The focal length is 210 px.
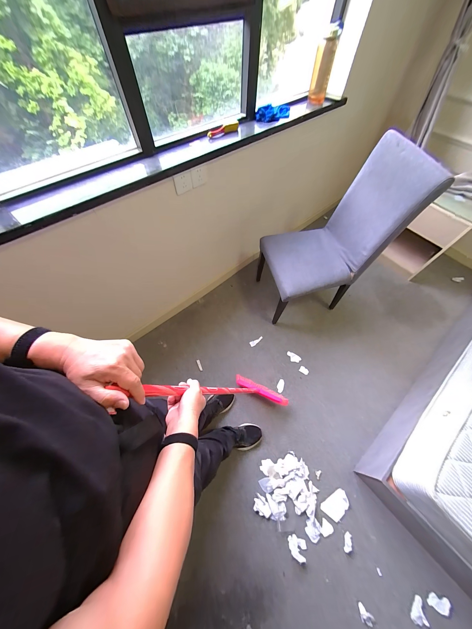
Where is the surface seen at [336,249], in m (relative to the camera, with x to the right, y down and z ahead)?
(0.603, -0.392, 1.248)

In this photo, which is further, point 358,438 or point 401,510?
point 358,438

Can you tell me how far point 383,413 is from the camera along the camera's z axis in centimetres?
126.4

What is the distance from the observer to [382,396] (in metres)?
1.309

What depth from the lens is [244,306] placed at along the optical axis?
1.621 meters

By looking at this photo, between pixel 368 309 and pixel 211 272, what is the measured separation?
48.73 inches

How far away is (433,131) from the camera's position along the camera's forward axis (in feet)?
5.032

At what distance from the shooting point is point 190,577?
35.22 inches

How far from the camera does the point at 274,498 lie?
1.040 metres

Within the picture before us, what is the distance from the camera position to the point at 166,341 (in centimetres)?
143.6

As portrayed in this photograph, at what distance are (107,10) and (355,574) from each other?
87.75 inches

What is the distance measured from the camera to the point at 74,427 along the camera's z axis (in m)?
0.251

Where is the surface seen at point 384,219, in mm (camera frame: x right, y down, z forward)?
(719, -463, 1006)

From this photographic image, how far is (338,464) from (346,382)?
0.455 m

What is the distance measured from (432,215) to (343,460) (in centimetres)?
166.5

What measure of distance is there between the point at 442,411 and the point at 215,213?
4.876 ft

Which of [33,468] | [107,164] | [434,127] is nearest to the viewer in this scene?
[33,468]

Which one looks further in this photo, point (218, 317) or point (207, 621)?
point (218, 317)

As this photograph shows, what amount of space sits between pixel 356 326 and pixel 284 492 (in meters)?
1.169

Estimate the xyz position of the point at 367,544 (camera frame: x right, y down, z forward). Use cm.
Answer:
(63.2, 110.9, 99.7)

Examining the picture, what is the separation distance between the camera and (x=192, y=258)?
1.270 m

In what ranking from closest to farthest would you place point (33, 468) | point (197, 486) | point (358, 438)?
point (33, 468) → point (197, 486) → point (358, 438)

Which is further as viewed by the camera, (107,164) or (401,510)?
(401,510)
